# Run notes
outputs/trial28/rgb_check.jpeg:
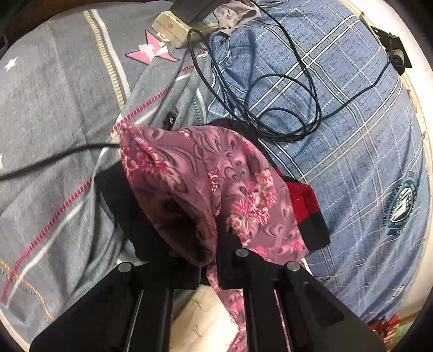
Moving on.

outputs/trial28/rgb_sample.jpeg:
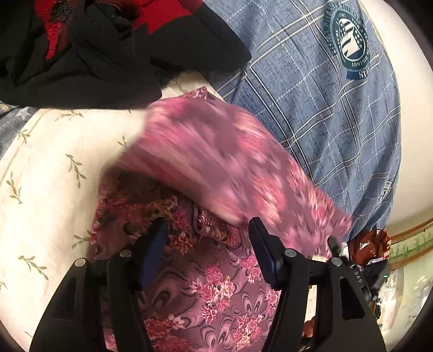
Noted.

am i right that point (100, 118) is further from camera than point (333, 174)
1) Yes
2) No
2
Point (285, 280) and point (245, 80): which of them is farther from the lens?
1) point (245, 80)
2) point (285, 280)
1
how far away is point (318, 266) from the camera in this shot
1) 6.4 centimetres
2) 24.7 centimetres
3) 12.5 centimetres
1
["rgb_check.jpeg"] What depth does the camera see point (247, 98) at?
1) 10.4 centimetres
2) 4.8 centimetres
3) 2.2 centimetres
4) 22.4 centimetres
4
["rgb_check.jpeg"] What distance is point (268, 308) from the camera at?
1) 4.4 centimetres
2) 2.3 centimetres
1
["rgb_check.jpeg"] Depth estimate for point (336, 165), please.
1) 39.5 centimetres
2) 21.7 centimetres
2
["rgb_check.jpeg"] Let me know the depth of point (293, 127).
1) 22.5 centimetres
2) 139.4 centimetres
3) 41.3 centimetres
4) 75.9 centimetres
1
